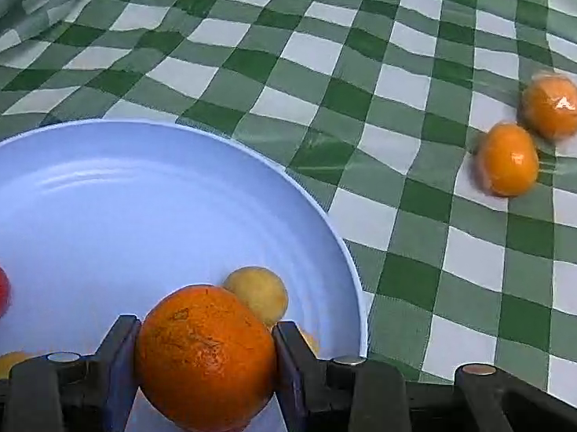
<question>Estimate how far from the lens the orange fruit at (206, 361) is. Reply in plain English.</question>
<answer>The z-distance from the camera to the orange fruit at (206, 361) is 4.7 in.</answer>
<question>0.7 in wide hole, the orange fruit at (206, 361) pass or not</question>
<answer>No</answer>
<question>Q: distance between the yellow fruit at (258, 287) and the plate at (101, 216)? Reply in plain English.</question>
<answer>The segment joining the yellow fruit at (258, 287) and the plate at (101, 216) has a length of 3.2 in.</answer>
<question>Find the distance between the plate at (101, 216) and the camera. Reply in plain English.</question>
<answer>From the lens, the plate at (101, 216) is about 10.2 in away.</answer>
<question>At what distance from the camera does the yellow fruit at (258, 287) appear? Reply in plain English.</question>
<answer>The estimated depth of the yellow fruit at (258, 287) from the camera is 8.8 in.</answer>
